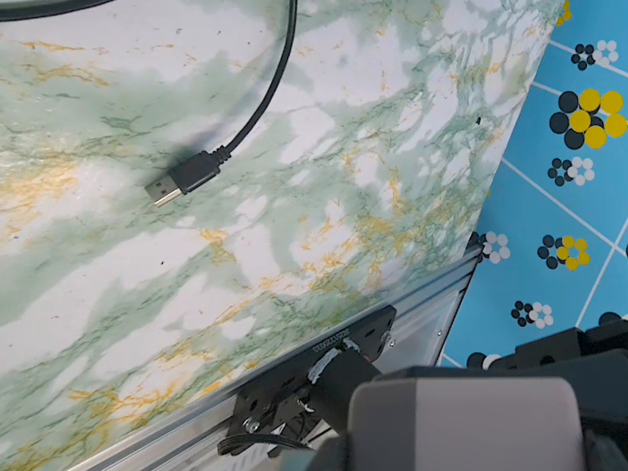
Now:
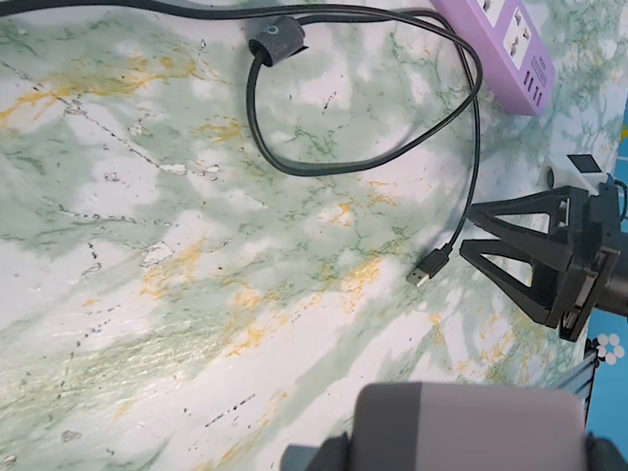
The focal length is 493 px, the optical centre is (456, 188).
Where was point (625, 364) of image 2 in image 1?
[508, 262]
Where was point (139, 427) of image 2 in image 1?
out of view
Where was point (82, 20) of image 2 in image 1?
out of view
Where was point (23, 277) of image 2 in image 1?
out of view
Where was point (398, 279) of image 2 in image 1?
[128, 191]
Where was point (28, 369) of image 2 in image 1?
out of view
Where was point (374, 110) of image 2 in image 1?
out of view
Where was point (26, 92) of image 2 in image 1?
out of view
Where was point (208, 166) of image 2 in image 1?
out of view
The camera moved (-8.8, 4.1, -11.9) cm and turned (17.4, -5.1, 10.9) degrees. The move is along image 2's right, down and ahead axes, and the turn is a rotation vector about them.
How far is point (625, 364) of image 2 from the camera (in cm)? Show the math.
Match in image 1: (508, 262)
Lens distortion: small, but non-square pixels can throw off triangulation
Depth by eye ≈ 80.1 cm
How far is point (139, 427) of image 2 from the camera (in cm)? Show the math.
Match in image 1: out of view, so can't triangulate
Depth by eye ≈ 22.2 cm
